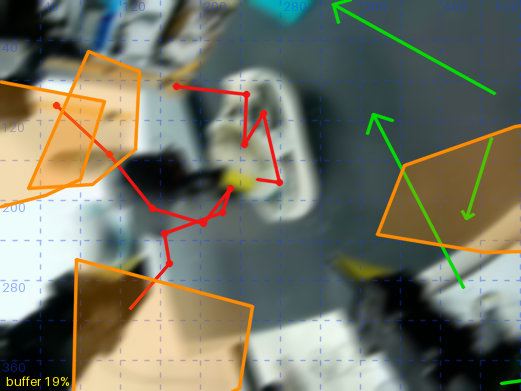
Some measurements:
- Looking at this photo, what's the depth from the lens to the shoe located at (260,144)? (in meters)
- 0.296 m
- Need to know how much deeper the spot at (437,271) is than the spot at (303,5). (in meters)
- 0.394 m
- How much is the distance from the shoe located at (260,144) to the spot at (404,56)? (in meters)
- 0.214 m
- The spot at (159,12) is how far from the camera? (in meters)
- 1.565 m
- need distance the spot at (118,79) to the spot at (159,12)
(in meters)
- 0.766 m
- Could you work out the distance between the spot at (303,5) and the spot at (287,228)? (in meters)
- 0.376 m
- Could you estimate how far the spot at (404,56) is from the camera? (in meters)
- 0.223 m
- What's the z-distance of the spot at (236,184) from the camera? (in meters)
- 0.304 m
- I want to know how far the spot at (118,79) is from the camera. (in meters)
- 1.885 m
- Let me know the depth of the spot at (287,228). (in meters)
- 0.369 m
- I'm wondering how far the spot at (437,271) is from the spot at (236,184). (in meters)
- 0.868 m
